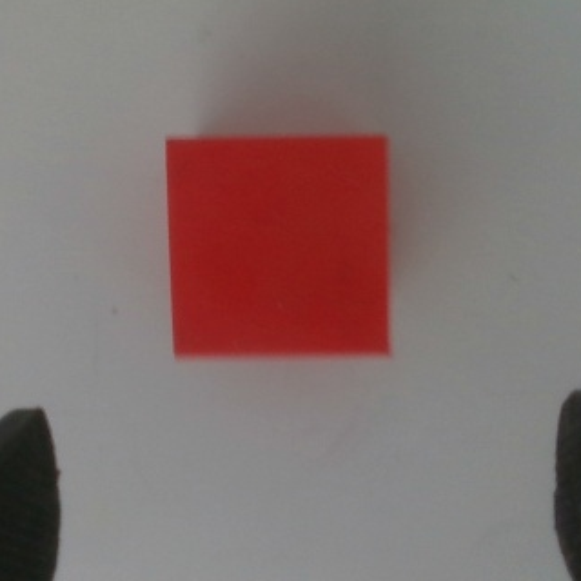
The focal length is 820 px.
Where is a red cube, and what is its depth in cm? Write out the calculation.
Pixel: (280, 246)
Edges: (277, 135), (277, 356)
Apparent span = 356 - 135 = 221 px
Actual span ≈ 4.8 cm
Distance from the camera = focal length * actual span / apparent span = 820 * 4.8 / 221 = 17.8 cm
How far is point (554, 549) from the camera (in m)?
0.239
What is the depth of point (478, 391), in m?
0.235
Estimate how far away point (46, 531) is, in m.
0.113
